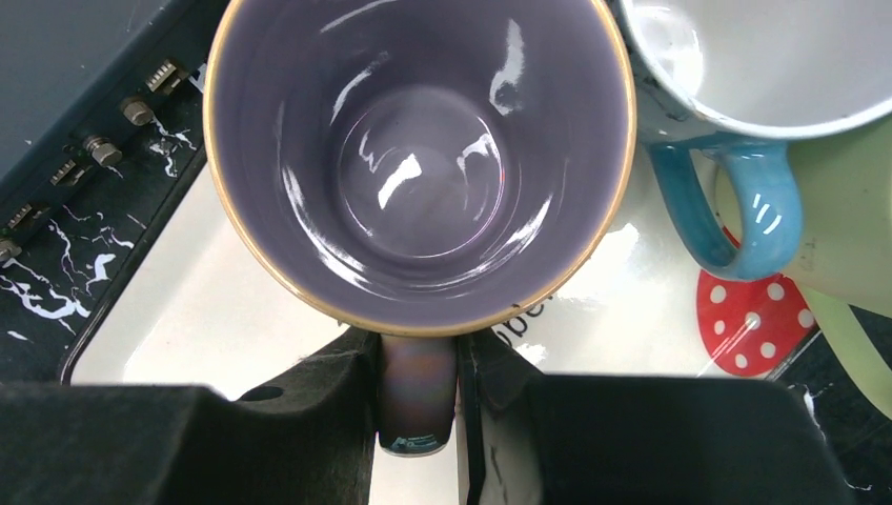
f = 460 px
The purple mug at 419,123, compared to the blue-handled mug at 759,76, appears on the left side in the image.
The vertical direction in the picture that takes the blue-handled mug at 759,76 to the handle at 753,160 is down.
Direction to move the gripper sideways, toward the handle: right.
